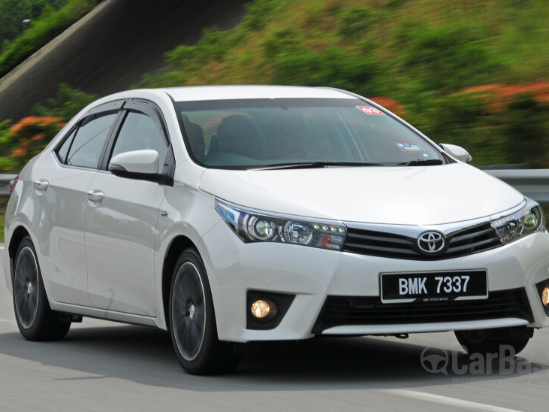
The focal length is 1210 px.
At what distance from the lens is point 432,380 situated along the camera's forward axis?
5851 millimetres

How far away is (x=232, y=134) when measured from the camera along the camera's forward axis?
6.77 meters

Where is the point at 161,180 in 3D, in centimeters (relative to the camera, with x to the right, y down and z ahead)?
(-61, -14, 654)

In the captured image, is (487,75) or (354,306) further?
(487,75)

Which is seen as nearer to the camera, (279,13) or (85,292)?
(85,292)

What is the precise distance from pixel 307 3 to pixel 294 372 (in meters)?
22.9

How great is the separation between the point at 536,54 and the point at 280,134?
44.4 ft

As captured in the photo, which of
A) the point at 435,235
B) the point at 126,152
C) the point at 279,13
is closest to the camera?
the point at 435,235

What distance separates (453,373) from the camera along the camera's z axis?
605 centimetres

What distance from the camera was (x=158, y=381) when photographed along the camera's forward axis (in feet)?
20.1

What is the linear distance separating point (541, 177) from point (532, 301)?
5699mm

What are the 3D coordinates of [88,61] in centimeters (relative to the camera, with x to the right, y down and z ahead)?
(-516, -401, 3376)

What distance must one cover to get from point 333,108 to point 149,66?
25.3m

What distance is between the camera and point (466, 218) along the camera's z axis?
575 centimetres

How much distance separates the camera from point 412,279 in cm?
560

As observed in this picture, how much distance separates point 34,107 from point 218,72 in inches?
220

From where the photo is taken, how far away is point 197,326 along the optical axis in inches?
240

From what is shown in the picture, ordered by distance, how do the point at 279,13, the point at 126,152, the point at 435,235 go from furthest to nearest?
the point at 279,13
the point at 126,152
the point at 435,235

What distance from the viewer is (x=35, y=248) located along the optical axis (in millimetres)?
8036

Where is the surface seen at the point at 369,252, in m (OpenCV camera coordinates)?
(0.44, 0.22, 5.60)

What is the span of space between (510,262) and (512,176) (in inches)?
237

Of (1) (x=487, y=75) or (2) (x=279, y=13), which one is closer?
(1) (x=487, y=75)

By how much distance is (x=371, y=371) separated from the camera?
20.4ft
